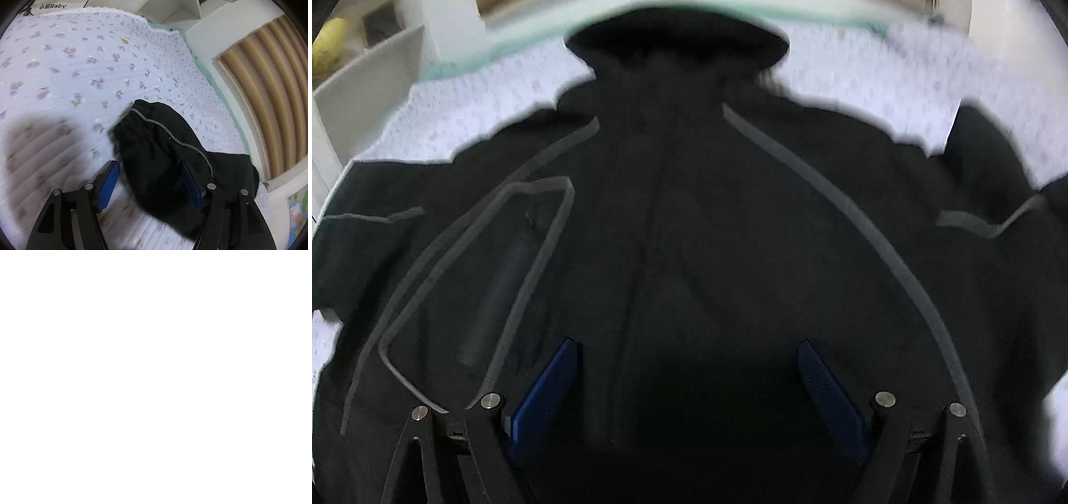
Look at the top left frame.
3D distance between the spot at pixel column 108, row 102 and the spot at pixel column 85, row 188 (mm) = 107
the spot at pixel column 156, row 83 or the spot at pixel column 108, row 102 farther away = spot at pixel column 156, row 83
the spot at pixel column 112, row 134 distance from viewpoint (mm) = 130
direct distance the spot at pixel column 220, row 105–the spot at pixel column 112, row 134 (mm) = 712
